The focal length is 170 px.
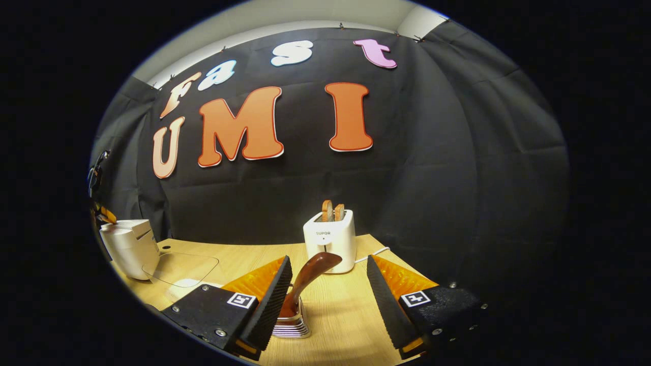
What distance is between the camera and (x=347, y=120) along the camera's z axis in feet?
1.805

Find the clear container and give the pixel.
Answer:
(181, 267)

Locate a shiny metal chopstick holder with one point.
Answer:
(291, 325)

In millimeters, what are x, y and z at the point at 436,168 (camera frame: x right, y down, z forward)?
(430, -82, 536)

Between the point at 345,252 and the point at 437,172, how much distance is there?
48.8 cm

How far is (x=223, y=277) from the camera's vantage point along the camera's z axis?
1.107ft

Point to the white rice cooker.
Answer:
[130, 246]

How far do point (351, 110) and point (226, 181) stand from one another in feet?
1.859

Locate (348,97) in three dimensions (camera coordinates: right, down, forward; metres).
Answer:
(0.079, -0.384, 0.535)

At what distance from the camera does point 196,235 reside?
557 mm

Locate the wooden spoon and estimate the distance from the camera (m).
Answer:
[313, 272], 0.159 m

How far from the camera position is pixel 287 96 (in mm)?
513

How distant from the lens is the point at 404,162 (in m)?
0.608

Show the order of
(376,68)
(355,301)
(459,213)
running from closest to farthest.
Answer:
1. (355,301)
2. (459,213)
3. (376,68)

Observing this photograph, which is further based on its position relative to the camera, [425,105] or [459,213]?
[425,105]

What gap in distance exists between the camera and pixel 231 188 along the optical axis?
54.9cm

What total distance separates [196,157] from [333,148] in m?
0.566

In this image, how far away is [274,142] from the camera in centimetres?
53.4

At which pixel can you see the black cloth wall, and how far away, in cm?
(457, 178), 48.1 cm

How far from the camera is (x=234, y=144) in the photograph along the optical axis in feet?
1.690

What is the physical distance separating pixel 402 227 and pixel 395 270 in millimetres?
599

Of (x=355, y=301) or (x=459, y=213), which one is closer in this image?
(x=355, y=301)

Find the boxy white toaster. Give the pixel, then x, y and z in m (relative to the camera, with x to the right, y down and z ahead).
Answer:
(330, 244), at (0.007, 0.161, 0.376)
